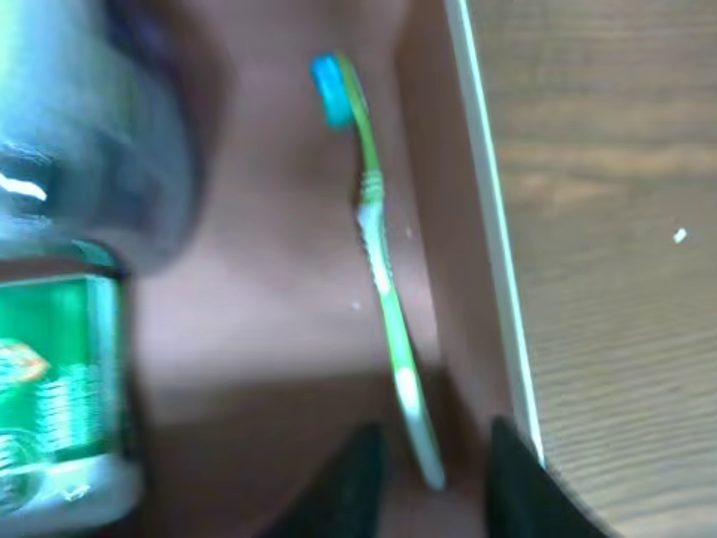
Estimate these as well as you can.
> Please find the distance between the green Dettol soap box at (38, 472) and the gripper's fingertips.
Around 144 mm to the green Dettol soap box at (38, 472).
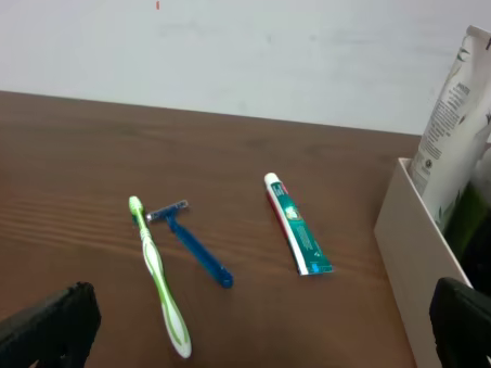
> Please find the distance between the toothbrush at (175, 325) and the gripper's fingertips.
Around 187 mm to the toothbrush at (175, 325).
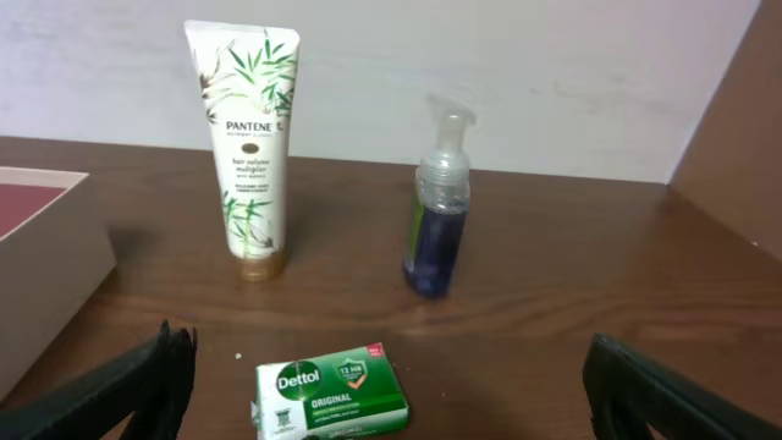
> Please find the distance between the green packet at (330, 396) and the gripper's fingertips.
Around 158 mm to the green packet at (330, 396).
